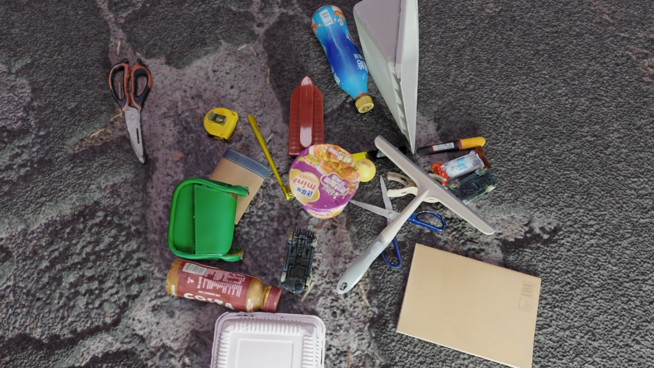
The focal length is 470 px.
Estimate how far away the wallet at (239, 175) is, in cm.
80.6
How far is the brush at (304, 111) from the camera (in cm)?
83.1
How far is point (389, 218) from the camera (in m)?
0.788
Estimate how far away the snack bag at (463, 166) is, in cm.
82.4
